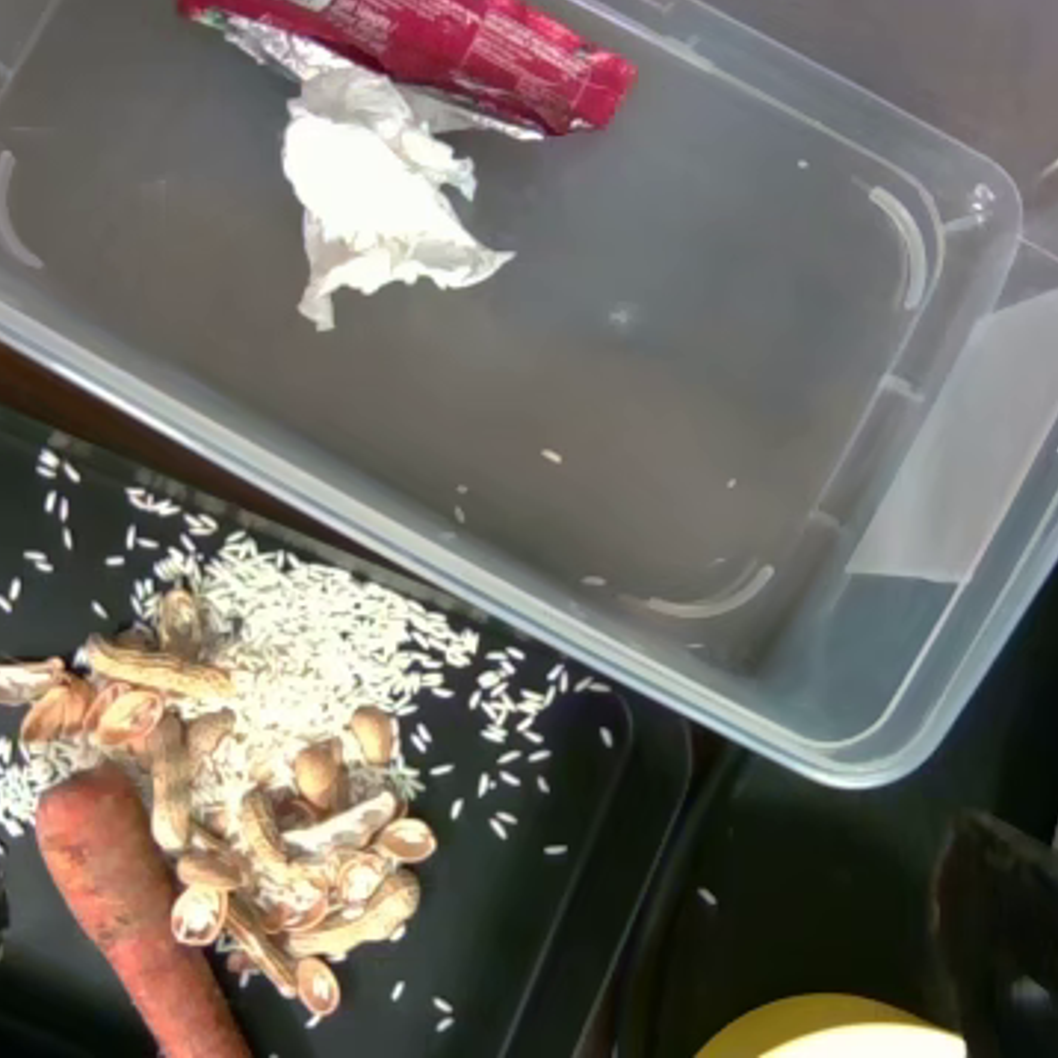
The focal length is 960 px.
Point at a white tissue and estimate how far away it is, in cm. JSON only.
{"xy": [370, 166], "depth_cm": 25.9}
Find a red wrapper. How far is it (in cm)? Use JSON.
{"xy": [468, 42], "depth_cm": 29.5}
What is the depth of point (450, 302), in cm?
29.9
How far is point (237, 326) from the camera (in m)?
0.300
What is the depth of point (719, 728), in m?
0.194
